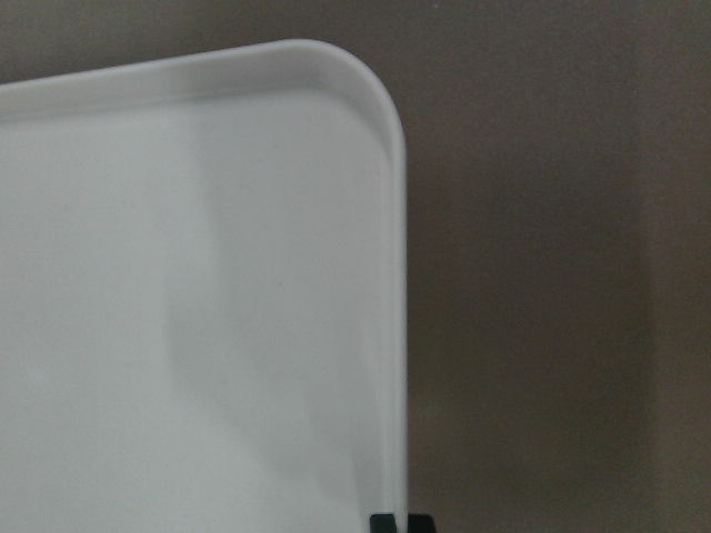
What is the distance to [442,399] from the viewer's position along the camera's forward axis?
199mm

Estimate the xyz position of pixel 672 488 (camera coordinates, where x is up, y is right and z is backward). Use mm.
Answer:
(-78, 111, -179)

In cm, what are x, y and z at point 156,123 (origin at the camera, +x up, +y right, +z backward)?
(5.6, -8.0, -20.4)

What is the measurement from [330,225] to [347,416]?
68 millimetres

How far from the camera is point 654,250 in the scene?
0.173m

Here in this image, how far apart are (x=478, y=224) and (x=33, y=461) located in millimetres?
206

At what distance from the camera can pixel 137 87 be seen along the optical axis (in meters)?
0.203

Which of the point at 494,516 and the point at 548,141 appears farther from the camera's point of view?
the point at 494,516

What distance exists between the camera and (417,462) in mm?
206

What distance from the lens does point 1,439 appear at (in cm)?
21.9

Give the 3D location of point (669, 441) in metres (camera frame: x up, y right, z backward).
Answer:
(-0.061, 0.109, -0.178)

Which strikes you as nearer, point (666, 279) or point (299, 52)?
point (666, 279)

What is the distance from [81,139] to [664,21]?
0.722 ft

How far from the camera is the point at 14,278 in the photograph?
21.9 cm

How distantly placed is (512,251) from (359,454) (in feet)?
0.296

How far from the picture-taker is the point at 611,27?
0.554ft

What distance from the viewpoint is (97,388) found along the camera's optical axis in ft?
0.679

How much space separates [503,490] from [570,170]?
12.2cm

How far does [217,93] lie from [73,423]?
0.476 ft

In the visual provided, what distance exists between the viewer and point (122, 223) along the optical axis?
0.673 feet
